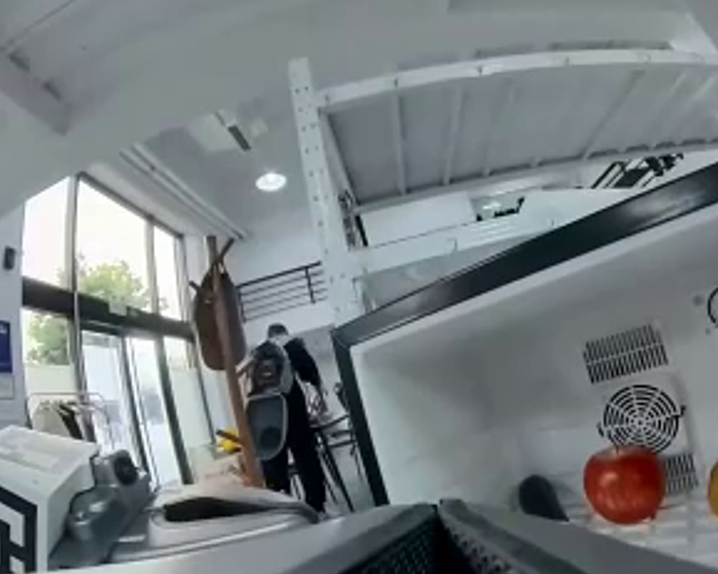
I need to know which is nearer the camera, pixel (150,182) or pixel (209,93).
=> Pixel (209,93) is the nearer one.
pixel (490,306) vs pixel (214,50), which is further away
=> I'd go with pixel (214,50).
Is pixel (406,170) nearer to the camera than pixel (493,267), or the other way round?
=> Pretty sure it's pixel (493,267).
Range to pixel (272,75)?
=> Looks like 1.63 metres.
Distance between pixel (490,306) and pixel (150,182) please
=> Roughly 5.82 metres.
